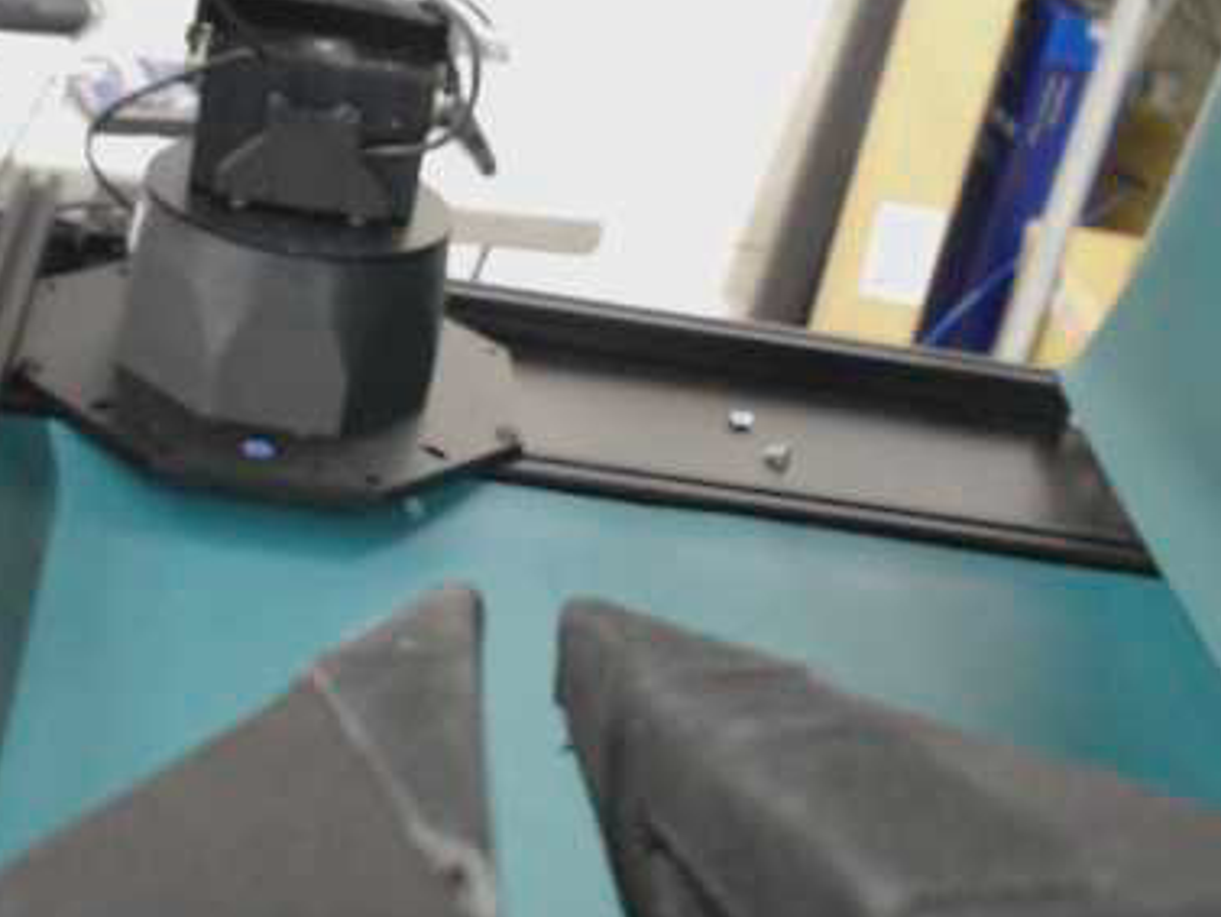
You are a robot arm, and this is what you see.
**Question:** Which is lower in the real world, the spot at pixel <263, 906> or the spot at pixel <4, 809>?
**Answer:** It's the spot at pixel <4, 809>.

